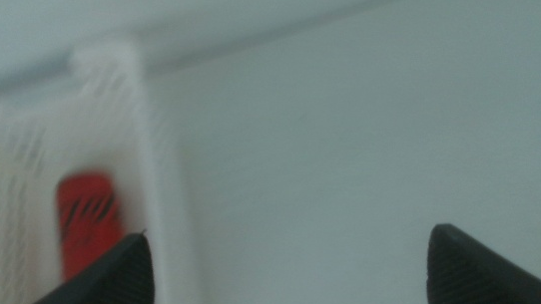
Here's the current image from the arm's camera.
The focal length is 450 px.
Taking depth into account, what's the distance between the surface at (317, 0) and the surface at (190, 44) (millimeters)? 155
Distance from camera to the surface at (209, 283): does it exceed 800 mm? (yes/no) no
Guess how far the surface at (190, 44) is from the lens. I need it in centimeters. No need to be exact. 52
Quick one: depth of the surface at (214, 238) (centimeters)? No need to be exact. 45
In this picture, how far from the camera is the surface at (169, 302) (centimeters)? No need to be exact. 28
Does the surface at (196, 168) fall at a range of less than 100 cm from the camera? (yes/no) yes
